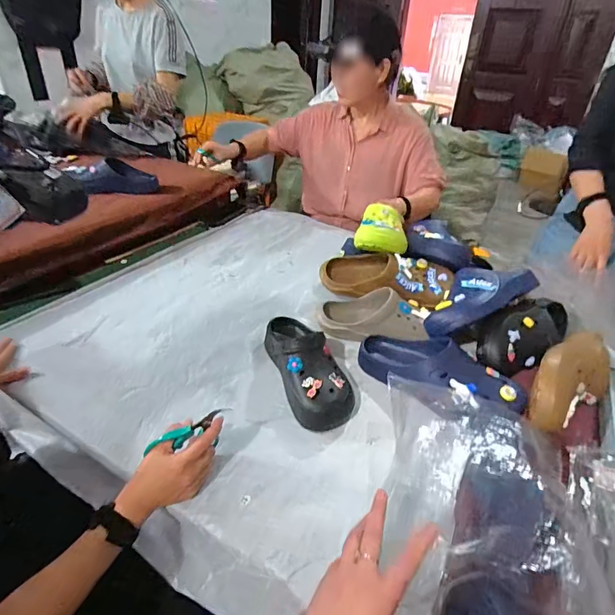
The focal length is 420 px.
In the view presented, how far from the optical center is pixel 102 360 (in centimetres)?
76.3

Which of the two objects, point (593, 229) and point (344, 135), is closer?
point (593, 229)

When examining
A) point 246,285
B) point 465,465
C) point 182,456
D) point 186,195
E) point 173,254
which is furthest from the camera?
point 186,195

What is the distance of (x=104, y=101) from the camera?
142.9 centimetres

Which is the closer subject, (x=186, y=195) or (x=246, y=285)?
(x=246, y=285)

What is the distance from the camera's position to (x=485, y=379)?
70.0 centimetres

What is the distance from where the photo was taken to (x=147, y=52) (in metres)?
1.46

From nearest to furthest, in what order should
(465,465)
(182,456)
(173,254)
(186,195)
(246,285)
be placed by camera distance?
1. (182,456)
2. (465,465)
3. (246,285)
4. (173,254)
5. (186,195)

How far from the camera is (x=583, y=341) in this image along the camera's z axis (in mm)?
724

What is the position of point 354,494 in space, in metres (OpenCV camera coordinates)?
(0.065, 0.259, 0.577)

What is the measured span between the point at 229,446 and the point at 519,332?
21.84 inches

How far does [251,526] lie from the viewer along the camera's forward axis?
0.54 metres

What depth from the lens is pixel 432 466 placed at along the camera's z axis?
0.63 meters

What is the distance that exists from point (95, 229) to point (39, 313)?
0.835 feet

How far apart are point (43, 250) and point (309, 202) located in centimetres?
92.9

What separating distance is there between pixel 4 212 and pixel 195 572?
0.51 meters

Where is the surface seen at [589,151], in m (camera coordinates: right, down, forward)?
(0.760, -0.421, 1.124)

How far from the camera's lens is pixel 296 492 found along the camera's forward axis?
579 mm

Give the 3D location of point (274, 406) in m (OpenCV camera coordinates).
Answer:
(-0.057, 0.169, 0.707)

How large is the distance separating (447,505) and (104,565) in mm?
439

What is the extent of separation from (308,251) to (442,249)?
415 millimetres

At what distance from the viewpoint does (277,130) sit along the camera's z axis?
60.09 inches

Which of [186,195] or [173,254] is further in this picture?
[186,195]
